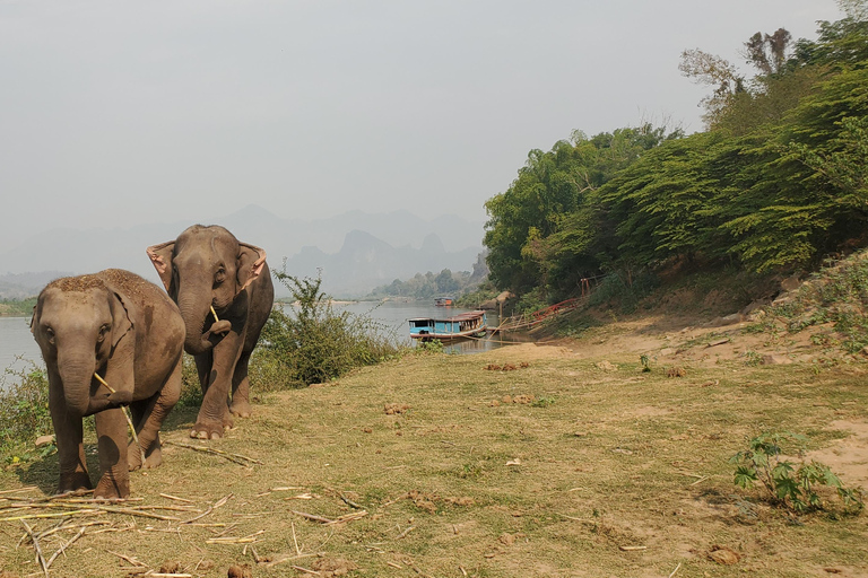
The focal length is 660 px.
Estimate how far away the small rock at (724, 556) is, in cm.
387.7
